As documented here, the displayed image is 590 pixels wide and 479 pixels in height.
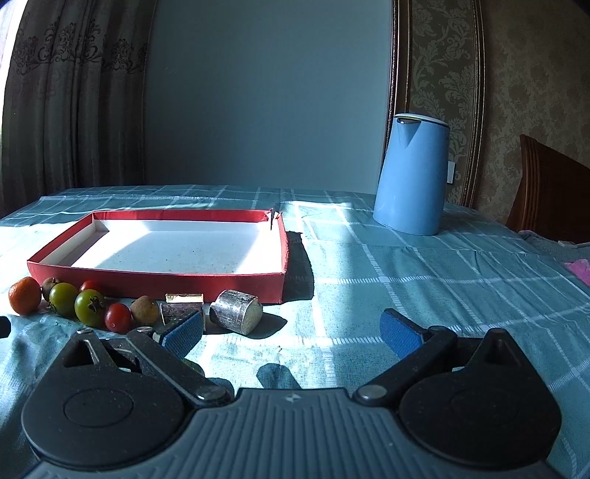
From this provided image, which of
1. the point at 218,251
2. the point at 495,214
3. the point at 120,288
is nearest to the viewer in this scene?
the point at 120,288

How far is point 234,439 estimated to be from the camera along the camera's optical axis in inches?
1.66

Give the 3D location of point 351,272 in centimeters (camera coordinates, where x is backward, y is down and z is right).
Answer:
(-33.4, 3.2, 7.3)

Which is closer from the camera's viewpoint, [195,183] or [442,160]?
[442,160]

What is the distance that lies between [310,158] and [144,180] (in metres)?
0.915

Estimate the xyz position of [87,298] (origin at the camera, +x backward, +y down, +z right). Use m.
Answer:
(-0.189, 0.046, -0.178)

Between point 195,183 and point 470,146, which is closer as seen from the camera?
point 470,146

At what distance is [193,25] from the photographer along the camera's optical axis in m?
0.997

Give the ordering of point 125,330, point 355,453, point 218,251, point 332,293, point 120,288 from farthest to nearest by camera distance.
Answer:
point 218,251 → point 332,293 → point 120,288 → point 125,330 → point 355,453

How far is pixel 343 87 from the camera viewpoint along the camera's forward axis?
3.309ft

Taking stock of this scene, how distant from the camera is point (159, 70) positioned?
1108mm

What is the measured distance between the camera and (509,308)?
0.859 ft

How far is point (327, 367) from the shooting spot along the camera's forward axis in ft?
0.608

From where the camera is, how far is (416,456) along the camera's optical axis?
0.036m

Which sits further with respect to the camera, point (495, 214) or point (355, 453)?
point (495, 214)

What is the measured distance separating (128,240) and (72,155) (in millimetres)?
903

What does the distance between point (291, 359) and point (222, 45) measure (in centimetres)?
136.8

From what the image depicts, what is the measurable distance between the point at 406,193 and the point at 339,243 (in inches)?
7.51

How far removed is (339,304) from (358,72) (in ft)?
3.530

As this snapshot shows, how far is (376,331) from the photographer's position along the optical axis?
23.2 centimetres

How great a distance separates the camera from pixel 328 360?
0.632 ft

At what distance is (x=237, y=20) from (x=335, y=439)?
1466 millimetres

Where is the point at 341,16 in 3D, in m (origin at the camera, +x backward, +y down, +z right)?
(-0.882, -1.007, 0.217)
